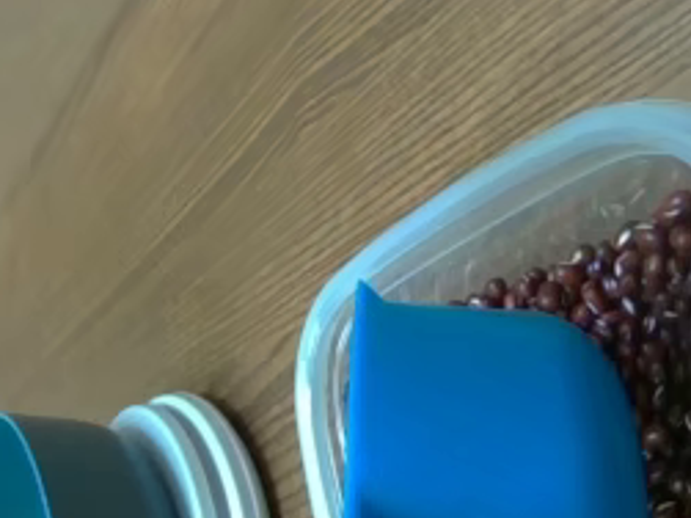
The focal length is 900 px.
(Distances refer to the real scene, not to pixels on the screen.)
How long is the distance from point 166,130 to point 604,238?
352 millimetres

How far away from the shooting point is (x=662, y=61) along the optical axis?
252 millimetres

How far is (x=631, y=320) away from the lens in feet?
0.702

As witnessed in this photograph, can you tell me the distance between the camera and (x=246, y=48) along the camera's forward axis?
0.448 m

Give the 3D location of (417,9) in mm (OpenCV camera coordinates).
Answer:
(27, -92, 340)

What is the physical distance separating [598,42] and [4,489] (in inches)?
14.98

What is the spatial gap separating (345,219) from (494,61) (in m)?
0.099

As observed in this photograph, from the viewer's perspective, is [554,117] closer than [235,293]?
Yes

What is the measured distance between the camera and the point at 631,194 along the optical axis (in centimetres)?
20.1

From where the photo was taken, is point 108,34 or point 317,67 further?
point 108,34

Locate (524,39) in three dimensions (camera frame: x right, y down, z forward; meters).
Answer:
(0.059, -0.071, 0.295)

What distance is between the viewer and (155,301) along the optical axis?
0.531 meters

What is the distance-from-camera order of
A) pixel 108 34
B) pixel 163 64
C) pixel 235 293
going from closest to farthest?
pixel 235 293, pixel 163 64, pixel 108 34

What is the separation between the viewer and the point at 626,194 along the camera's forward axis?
0.200 metres

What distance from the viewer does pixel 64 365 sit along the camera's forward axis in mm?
667

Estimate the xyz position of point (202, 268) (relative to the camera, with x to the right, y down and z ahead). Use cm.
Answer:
(-7.6, 0.6, 48.4)

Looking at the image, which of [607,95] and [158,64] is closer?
[607,95]

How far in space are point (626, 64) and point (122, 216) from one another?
38.8 cm

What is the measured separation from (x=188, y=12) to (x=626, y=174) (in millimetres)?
362

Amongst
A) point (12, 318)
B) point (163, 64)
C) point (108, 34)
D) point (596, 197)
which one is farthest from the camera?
point (12, 318)

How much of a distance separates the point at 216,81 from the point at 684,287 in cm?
32.0

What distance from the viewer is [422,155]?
336mm

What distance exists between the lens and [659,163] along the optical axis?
0.183 meters
